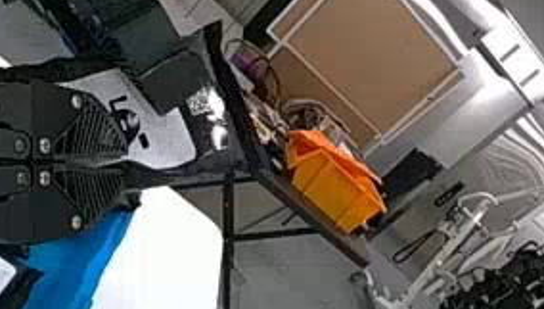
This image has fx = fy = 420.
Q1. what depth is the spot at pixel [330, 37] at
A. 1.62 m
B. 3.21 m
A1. B.

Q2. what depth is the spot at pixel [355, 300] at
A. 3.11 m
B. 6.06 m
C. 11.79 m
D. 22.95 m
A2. A.

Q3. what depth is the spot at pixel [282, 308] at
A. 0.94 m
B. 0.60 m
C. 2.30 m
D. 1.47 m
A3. C.

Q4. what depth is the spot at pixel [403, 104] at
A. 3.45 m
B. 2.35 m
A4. A.

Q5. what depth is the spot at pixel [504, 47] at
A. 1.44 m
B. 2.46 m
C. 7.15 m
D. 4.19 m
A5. D.

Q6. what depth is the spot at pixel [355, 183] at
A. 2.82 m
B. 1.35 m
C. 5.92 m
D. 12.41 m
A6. B.

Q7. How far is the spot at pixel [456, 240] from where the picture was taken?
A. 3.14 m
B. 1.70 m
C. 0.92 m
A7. A.

